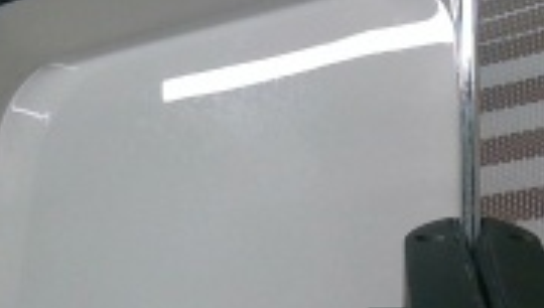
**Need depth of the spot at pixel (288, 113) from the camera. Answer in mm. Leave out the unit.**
163

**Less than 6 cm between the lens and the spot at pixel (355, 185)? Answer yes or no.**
no

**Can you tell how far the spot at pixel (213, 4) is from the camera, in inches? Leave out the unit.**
7.2

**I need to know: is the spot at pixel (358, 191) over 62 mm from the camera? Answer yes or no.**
yes

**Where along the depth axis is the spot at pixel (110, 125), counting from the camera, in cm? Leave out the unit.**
19.4

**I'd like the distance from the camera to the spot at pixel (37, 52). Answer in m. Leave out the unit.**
0.208

